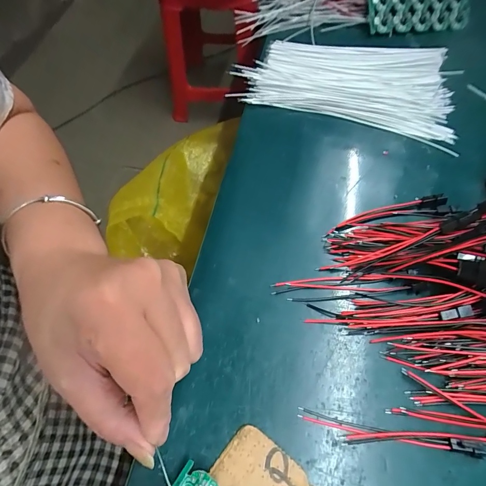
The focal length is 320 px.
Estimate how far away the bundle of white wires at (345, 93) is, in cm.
32.4
